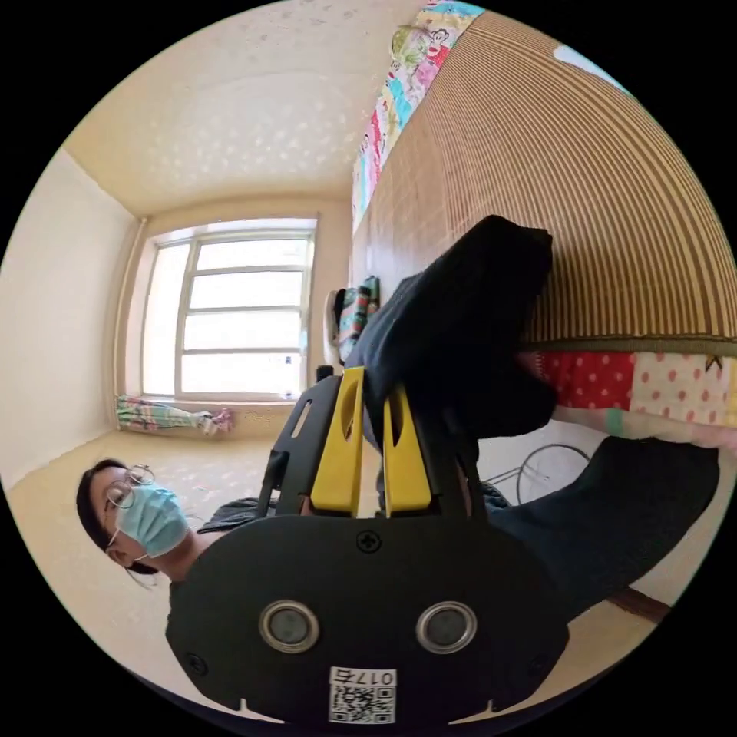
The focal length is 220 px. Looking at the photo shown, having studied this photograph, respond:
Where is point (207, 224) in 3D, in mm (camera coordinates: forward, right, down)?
(1484, -1623, -1527)

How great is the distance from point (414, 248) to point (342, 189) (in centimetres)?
181.0

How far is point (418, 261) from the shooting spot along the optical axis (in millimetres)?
476

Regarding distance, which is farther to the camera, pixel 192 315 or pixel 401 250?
pixel 192 315

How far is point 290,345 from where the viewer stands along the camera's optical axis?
1.963 m

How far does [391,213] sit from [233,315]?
1857mm

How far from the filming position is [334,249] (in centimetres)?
175.6

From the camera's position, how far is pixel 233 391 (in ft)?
6.153

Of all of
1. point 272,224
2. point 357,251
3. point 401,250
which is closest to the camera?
point 401,250

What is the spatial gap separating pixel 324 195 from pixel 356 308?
1825 mm

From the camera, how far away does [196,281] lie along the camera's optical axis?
1.720 metres

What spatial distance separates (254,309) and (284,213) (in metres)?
0.984

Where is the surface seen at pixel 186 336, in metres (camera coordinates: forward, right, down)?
(1.750, -1.898, -0.409)

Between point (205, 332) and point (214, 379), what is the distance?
0.496 metres

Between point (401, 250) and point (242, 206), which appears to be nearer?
point (401, 250)

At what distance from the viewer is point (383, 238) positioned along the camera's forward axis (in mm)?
732

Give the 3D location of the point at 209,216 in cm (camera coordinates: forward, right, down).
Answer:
(146.5, -160.7, -161.2)

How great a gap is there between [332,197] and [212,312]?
1661mm

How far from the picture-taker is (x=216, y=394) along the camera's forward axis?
1821 millimetres

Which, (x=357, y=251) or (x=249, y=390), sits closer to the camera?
(x=357, y=251)

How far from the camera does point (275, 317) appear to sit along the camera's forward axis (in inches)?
75.65

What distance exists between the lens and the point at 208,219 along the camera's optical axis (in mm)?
1468

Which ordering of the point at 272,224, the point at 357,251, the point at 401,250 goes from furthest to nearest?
the point at 272,224 > the point at 357,251 > the point at 401,250
